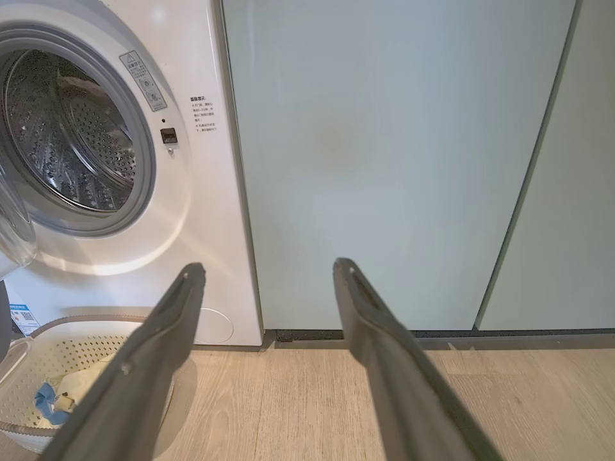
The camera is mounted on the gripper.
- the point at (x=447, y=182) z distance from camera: 489 mm
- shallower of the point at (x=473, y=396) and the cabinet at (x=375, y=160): the cabinet at (x=375, y=160)
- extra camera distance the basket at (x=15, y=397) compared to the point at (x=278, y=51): 96 mm
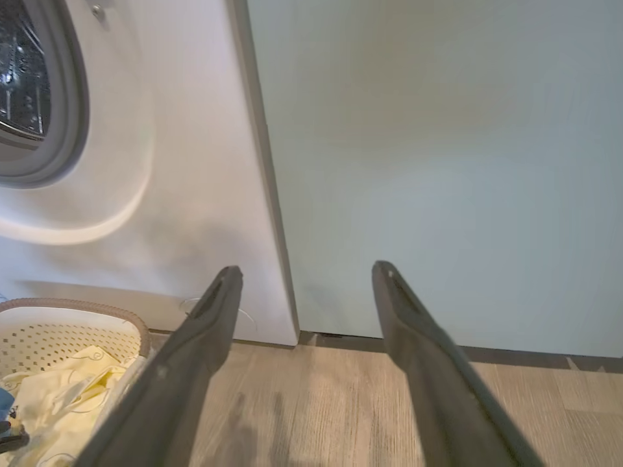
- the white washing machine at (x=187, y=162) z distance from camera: 267 mm
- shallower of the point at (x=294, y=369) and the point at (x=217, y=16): the point at (x=217, y=16)
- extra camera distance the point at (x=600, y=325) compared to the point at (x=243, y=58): 145 mm
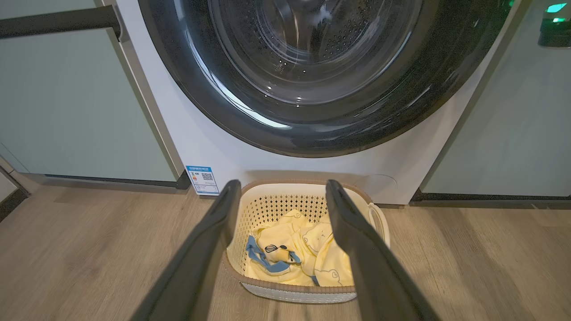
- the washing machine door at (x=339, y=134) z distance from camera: 401 mm
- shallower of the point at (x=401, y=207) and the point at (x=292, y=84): the point at (x=292, y=84)
